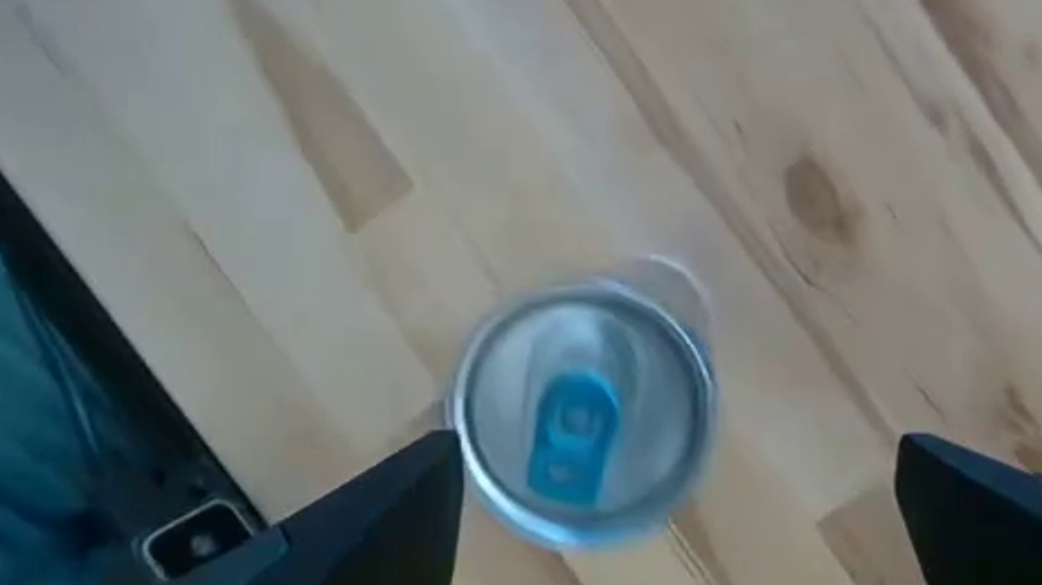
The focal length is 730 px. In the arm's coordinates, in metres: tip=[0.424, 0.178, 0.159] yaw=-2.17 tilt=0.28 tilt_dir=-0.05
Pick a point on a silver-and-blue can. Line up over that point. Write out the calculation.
Silver-and-blue can: pixel (581, 408)
Where the gripper would land: (707, 417)
Offset right in the picture: about -0.025 m
Offset up in the picture: about 0.001 m
Picture right, in the arm's axes = (cos(yaw), sin(yaw)) = (cos(-2.17), sin(-2.17)) = (-0.564, -0.826)
Picture up, in the arm's axes = (-sin(yaw), cos(yaw)) = (0.826, -0.564)
Move = offset right * picture right + offset up * picture up = -0.025 * (-0.564, -0.826) + 0.001 * (0.826, -0.564) = (0.015, 0.020) m
Goal = tip + move = (0.424, 0.178) + (0.015, 0.020) = (0.439, 0.198) m
Length of the move = sqrt(0.015^2 + 0.020^2) = 0.025 m
Lined up before moving (within 0.02 m)? 0.025 >= 0.02, so no
